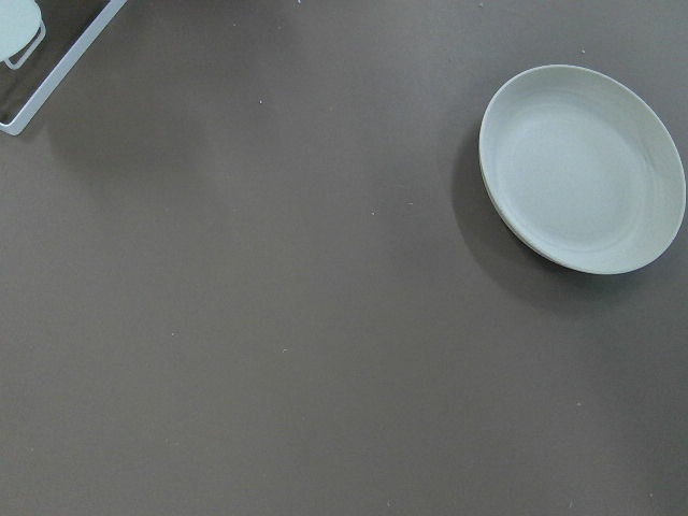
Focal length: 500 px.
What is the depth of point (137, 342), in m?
0.35
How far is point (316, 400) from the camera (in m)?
0.37
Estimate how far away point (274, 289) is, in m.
0.38
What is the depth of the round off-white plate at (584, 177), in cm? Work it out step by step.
Actual span ~ 20.1 cm
Edges: (500, 88), (663, 251)
Apparent span = sqrt((663 - 500)**2 + (251 - 88)**2) = 231 px
Distance = focal length * actual span / apparent span = 500 * 20.1 / 231 = 43.5 cm
